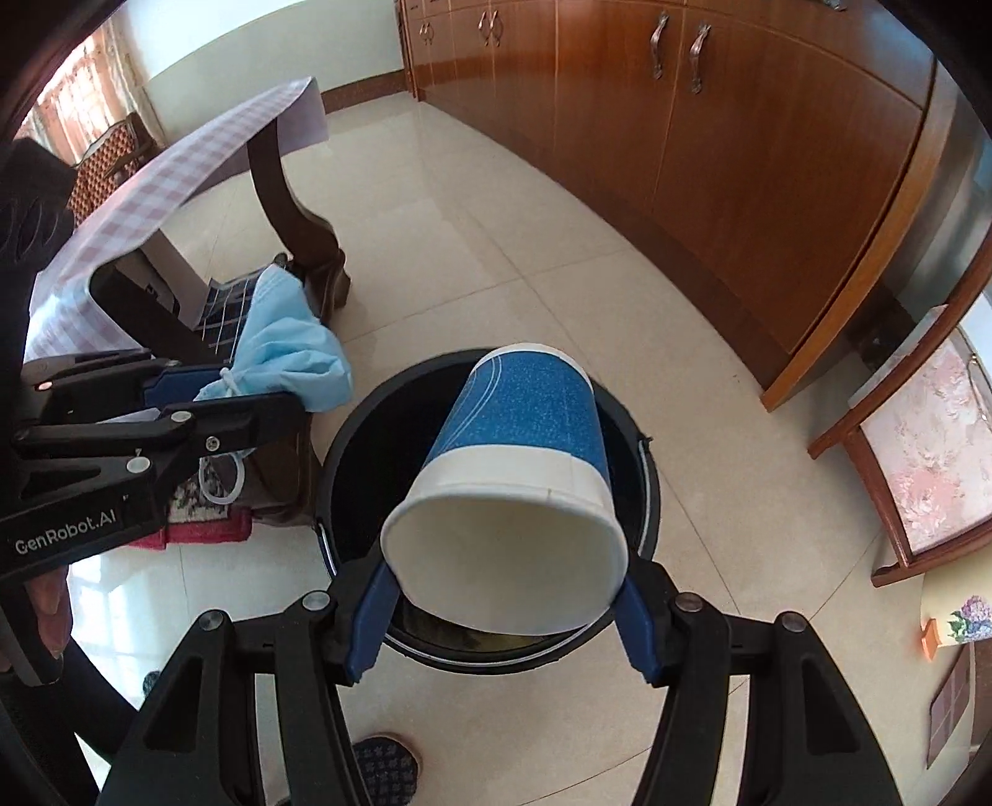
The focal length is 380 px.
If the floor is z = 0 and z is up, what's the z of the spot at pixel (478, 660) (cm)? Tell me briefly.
Its height is 24.8 cm.
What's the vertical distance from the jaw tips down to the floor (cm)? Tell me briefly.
I'd estimate 35.8 cm.
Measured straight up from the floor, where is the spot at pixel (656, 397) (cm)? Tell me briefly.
It's 0.0 cm up.
